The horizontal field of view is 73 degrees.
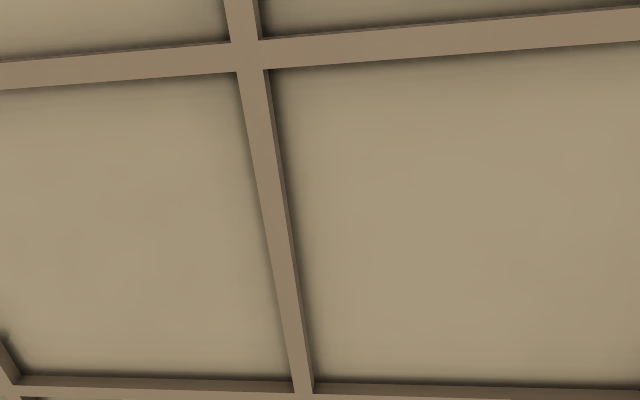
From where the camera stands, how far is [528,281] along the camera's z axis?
12.81 inches

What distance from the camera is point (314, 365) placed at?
1.291 ft

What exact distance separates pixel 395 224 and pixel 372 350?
130 mm

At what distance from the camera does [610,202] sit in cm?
28.8

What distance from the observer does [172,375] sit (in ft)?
1.38

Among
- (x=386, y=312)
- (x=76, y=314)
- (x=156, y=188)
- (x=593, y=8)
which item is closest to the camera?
(x=593, y=8)

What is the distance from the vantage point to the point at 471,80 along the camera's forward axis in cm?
26.1

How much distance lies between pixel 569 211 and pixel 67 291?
0.41 metres

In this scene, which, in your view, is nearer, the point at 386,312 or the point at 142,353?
the point at 386,312

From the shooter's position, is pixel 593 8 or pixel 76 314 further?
pixel 76 314

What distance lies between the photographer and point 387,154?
0.948ft

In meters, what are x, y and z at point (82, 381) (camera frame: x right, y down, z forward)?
(-0.232, 0.178, 0.424)

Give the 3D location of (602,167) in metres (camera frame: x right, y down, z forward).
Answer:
(0.181, -0.021, 0.278)

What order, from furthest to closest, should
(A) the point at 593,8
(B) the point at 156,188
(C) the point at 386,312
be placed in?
(C) the point at 386,312 > (B) the point at 156,188 > (A) the point at 593,8

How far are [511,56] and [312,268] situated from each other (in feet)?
0.66

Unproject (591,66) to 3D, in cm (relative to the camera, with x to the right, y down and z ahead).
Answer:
(15.7, -7.7, 25.0)

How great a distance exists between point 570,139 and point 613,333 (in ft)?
0.57

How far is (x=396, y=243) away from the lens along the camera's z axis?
1.055ft

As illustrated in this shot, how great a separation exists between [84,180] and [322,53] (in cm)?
20.6

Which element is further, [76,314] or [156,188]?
[76,314]

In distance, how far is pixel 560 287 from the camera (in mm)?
325

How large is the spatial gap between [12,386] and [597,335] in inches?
21.14

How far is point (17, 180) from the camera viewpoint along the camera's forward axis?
13.02 inches
